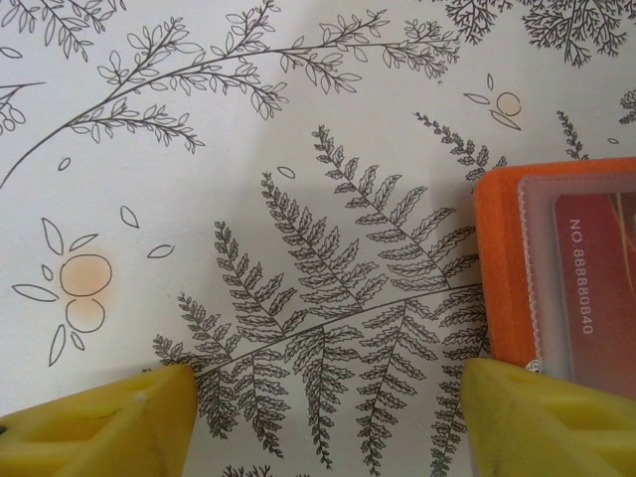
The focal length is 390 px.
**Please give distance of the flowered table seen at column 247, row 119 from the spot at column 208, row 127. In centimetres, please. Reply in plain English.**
The flowered table seen at column 247, row 119 and the spot at column 208, row 127 sit about 1.1 cm from each other.

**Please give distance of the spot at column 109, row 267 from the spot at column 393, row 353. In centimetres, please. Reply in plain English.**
The spot at column 109, row 267 and the spot at column 393, row 353 sit about 7.7 cm from each other.

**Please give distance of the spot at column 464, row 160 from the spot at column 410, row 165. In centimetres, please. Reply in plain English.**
The spot at column 464, row 160 and the spot at column 410, row 165 sit about 1.6 cm from each other.

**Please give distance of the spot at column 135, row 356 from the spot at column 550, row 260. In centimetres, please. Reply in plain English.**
The spot at column 135, row 356 and the spot at column 550, row 260 sit about 10.5 cm from each other.

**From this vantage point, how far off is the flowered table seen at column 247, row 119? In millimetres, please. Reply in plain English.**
The z-distance from the camera to the flowered table seen at column 247, row 119 is 106 mm.

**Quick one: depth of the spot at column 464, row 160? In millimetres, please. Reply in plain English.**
Measured from the camera, the spot at column 464, row 160 is 110 mm away.

